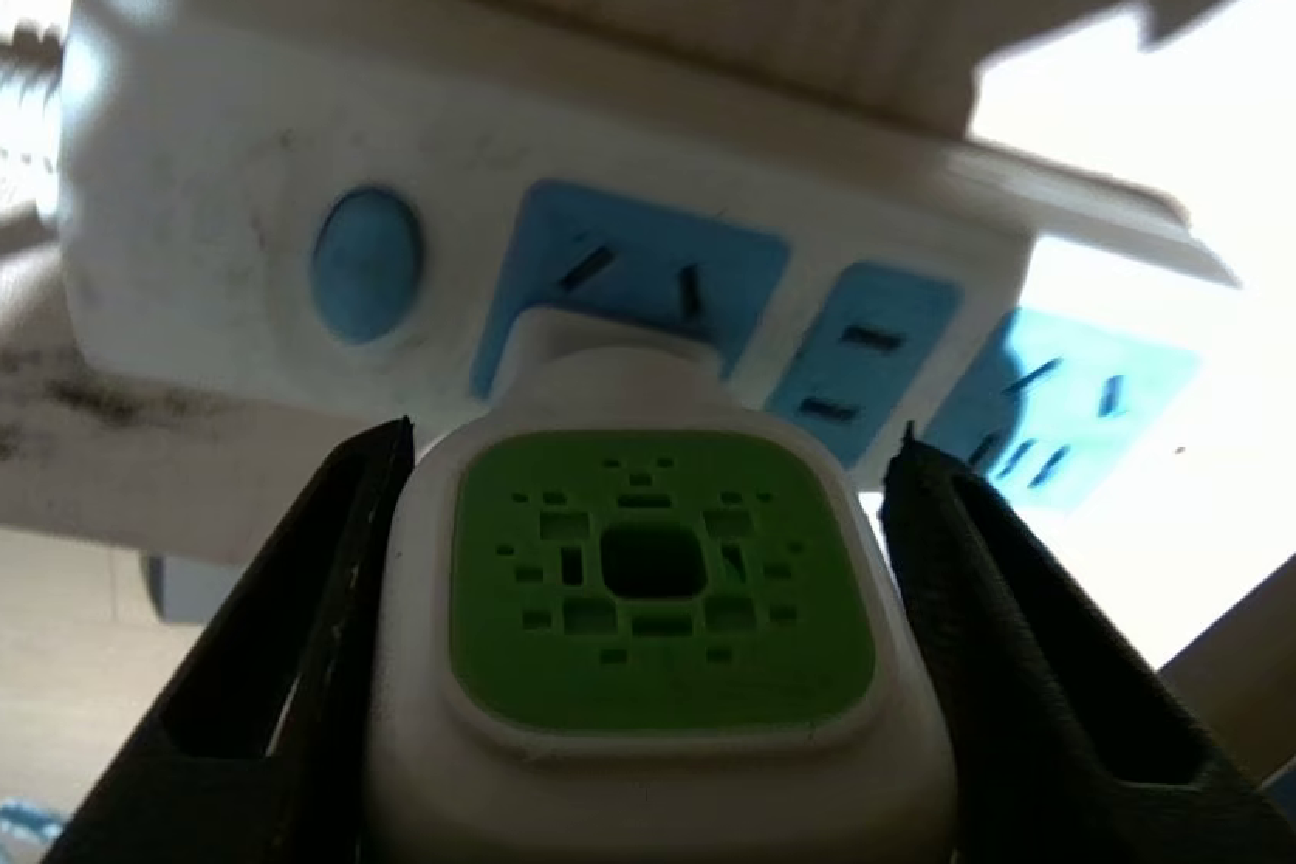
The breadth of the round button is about 1.4 cm.
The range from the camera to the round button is 12.9 cm.
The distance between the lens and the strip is 12.7 cm.
